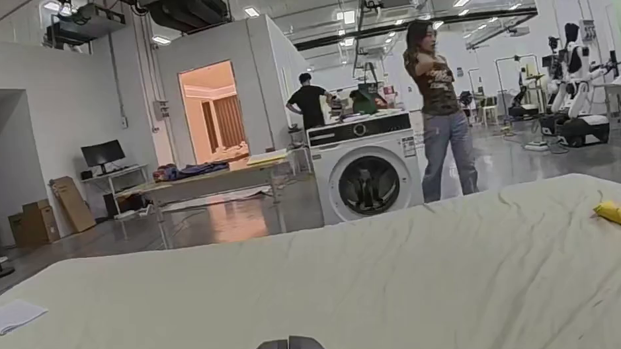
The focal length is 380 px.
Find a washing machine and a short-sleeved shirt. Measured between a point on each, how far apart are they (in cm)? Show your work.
Washing machine: pixel (366, 158), depth ≈ 212.7 cm
Short-sleeved shirt: pixel (308, 95), depth ≈ 616.5 cm
Gap in the image plane ≈ 129.3 cm
Depth gap = 616.5 − 212.7 = 403.8 cm
Straight-line distance = √(gap in the image plane² + depth gap²) = √(129.3² + 403.8²) = 424.0 cm
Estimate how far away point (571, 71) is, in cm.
387.1
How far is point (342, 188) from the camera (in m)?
2.16
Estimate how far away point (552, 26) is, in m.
5.53
